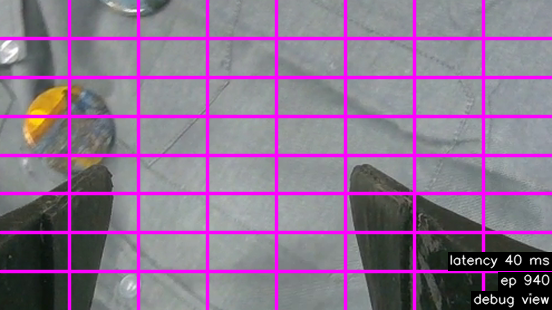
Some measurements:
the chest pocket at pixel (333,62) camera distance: 22 centimetres
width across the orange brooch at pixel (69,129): 4 centimetres
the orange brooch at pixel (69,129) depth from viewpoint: 24 centimetres
